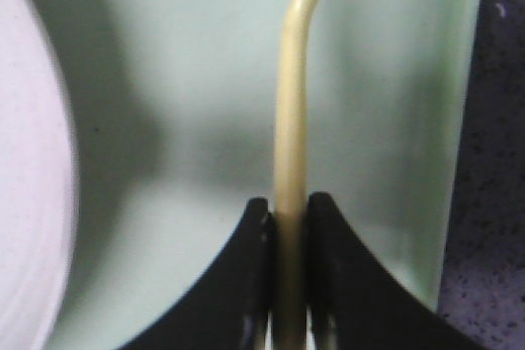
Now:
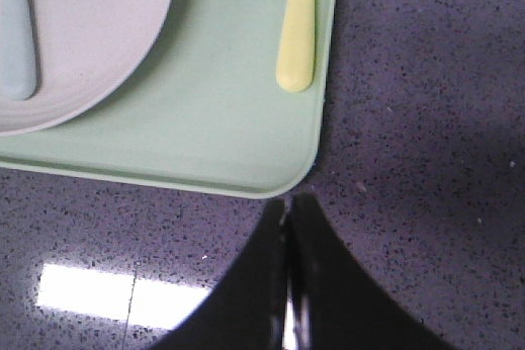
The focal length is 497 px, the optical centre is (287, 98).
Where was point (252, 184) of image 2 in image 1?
out of view
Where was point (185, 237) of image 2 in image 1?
out of view
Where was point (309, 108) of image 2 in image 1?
out of view
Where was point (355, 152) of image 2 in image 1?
out of view
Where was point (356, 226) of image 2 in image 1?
out of view
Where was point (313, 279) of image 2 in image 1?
on the gripper
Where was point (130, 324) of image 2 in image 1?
out of view
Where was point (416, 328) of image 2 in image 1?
on the gripper
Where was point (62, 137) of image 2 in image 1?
out of view
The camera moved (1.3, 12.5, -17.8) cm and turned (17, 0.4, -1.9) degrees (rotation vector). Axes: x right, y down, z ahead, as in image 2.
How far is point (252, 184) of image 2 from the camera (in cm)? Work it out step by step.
Match in image 1: out of view, so can't triangulate
Estimated depth ≈ 28.6 cm
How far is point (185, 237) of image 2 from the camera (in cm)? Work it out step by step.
Match in image 1: out of view, so can't triangulate
Estimated depth ≈ 28.9 cm
